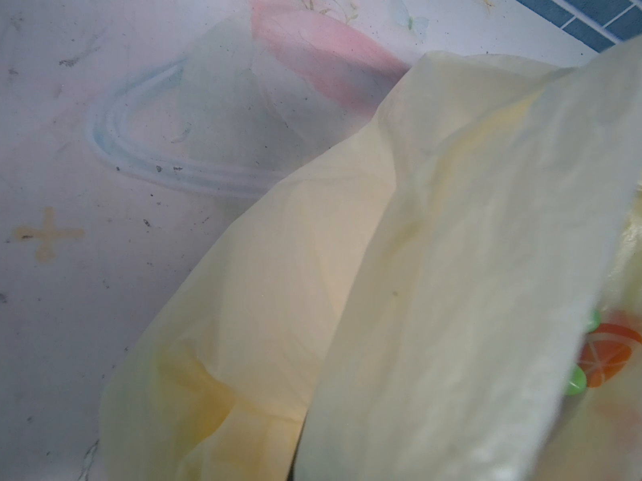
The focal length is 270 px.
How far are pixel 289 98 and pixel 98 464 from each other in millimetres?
211

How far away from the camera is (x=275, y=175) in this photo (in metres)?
0.17

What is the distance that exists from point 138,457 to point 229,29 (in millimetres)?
232

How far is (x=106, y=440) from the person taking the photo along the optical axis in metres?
0.11

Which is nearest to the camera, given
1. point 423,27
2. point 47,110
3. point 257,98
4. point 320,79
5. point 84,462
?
point 84,462

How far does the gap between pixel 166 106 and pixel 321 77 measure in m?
0.11

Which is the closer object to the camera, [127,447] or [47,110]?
[127,447]

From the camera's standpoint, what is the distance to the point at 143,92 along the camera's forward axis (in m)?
0.16

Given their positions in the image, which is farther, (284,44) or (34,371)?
(284,44)

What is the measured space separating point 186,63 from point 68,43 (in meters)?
0.06

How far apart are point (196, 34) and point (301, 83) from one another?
0.07 meters

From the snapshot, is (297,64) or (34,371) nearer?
(34,371)

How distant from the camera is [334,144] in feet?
0.65

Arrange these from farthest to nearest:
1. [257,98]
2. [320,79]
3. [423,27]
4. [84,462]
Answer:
[423,27]
[320,79]
[257,98]
[84,462]

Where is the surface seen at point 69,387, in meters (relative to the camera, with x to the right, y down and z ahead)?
(-0.109, 0.059, 0.113)

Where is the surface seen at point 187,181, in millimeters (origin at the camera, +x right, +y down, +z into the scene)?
(-74, -30, 153)

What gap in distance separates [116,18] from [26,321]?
0.16 meters

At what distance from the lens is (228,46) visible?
0.18 m

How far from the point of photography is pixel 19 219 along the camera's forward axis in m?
0.12

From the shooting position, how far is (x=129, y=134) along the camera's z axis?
5.82 inches

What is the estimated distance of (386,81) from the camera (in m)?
0.24

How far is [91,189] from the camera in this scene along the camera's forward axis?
0.442ft

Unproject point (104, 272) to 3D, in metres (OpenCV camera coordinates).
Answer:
(-0.103, 0.014, 0.128)
